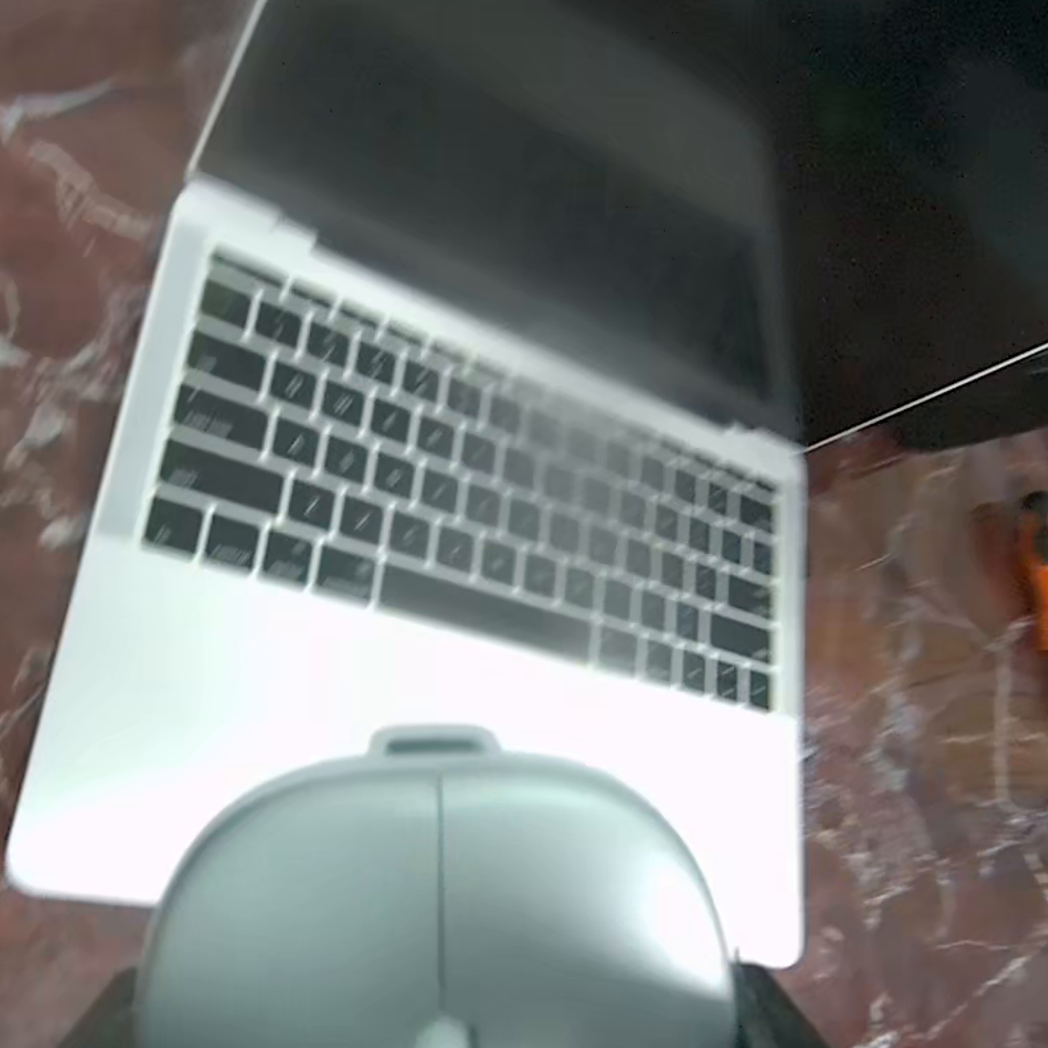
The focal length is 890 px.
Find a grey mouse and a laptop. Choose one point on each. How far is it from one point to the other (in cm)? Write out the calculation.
Grey mouse: at (432, 983), depth ≈ 7.6 cm
Laptop: at (451, 504), depth ≈ 33.0 cm
Offset across the image ≈ 3.6 cm
Depth offset = 33.0 − 7.6 = 25.4 cm
Total distance = √(offset across the image² + depth offset²) = √(3.6² + 25.4²) = 25.7 cm
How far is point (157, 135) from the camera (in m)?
0.312
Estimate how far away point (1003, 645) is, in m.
0.496
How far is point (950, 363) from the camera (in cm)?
35.6
